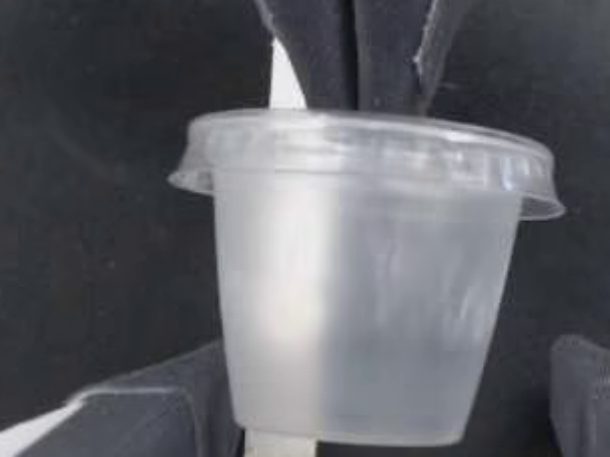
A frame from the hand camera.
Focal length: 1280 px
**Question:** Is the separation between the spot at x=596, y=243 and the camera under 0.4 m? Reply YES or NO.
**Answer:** YES

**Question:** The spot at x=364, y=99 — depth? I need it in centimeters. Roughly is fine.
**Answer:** Approx. 13 cm

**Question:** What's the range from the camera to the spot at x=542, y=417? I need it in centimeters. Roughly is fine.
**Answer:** Approx. 16 cm

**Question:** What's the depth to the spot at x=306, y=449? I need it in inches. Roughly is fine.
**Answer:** Approx. 6 in

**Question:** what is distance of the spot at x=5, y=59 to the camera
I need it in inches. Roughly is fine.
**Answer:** Approx. 7 in

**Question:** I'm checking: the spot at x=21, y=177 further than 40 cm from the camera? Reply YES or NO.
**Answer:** NO

